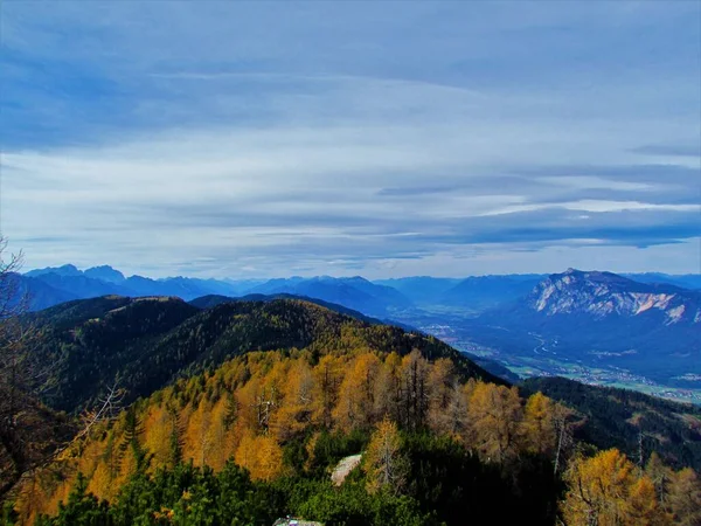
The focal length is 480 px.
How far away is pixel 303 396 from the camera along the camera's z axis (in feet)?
256

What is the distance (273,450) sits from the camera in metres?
55.7

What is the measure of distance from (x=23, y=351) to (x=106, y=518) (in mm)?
9313

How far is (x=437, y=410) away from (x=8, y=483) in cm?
6489

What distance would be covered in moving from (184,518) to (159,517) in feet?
7.27

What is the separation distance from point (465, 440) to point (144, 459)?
4670cm

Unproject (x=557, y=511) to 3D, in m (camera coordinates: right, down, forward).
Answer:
(28.04, 33.56, 65.19)

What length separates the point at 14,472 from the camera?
22078 millimetres

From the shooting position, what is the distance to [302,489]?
132 feet

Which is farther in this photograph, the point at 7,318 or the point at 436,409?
the point at 436,409

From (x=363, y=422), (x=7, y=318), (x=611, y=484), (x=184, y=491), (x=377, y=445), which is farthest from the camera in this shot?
(x=363, y=422)

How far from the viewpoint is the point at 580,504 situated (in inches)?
2133

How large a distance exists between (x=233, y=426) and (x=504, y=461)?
42.2 m

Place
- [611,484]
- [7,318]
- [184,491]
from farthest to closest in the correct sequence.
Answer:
[611,484]
[184,491]
[7,318]

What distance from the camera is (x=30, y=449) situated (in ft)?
72.4

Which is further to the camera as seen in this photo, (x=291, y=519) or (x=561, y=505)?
(x=561, y=505)

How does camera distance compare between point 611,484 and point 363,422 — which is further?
point 363,422

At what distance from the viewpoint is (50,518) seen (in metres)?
23.7

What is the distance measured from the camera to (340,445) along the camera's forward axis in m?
58.3

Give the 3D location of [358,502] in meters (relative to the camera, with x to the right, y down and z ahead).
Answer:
(0.54, 16.97, 34.25)

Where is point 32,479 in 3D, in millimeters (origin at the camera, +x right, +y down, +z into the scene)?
(-15176, 10331, 22984)

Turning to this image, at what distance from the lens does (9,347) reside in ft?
70.5

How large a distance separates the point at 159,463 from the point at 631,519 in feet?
194
